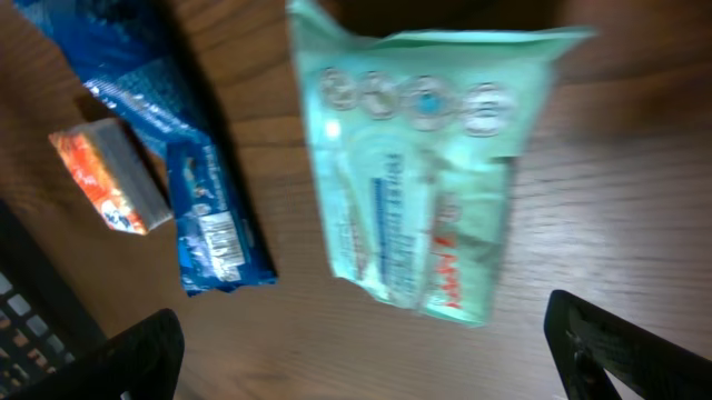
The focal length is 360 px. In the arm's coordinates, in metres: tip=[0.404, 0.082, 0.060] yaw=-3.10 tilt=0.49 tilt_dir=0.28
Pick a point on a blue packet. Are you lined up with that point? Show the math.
Blue packet: pixel (109, 35)
Spot straight below the gripper: (405, 248)
Error right in the picture ≈ -0.136 m
Error up in the picture ≈ 0.061 m
Picture right, in the arm's axes = (cos(yaw), sin(yaw)) = (cos(-3.10), sin(-3.10)) = (-0.999, -0.042)
Picture up, in the arm's axes = (-sin(yaw), cos(yaw)) = (0.042, -0.999)
Move = error right * picture right + error up * picture up = -0.136 * (-0.999, -0.042) + 0.061 * (0.042, -0.999) = (0.138, -0.055) m
Goal = tip + move = (0.404, 0.082) + (0.138, -0.055) = (0.542, 0.027) m
Length of the move = sqrt(0.138^2 + (-0.055)^2) = 0.149 m
Lined up (within 0.02 m)? 0.149 >= 0.02, so no
